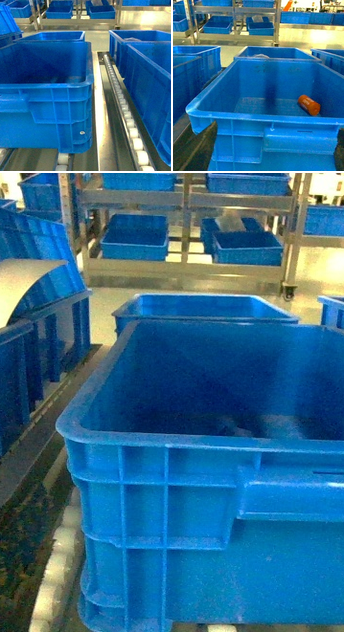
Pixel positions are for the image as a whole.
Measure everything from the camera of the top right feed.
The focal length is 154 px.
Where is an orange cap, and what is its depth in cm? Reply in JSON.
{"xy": [309, 104], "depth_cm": 50.4}
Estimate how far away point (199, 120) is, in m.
0.200
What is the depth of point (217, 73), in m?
0.935
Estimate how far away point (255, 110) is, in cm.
52.7
